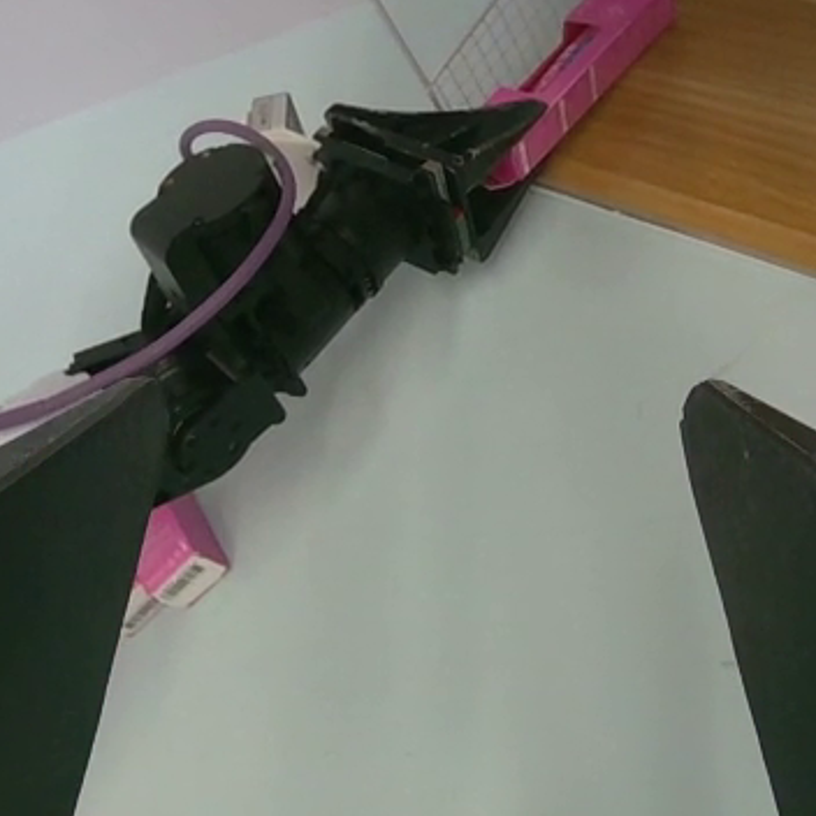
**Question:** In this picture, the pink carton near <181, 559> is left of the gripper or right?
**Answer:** Left

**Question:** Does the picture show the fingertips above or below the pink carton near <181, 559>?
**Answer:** Above

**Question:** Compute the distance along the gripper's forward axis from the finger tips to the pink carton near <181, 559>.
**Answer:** About 12.0 centimetres

